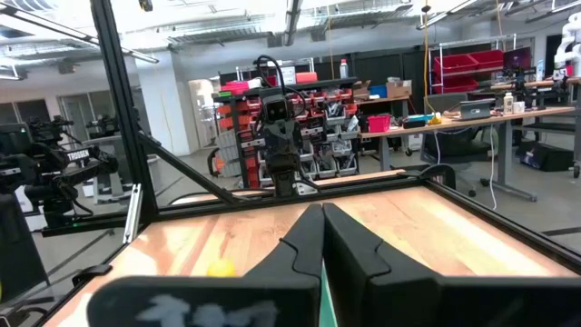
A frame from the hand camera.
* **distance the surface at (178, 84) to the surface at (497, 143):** 15.7 feet
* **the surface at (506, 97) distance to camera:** 8.1 feet
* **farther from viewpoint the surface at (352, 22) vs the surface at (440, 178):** the surface at (352, 22)
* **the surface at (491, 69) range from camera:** 11.4 feet
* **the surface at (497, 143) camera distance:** 9.2 feet
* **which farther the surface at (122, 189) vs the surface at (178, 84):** the surface at (178, 84)
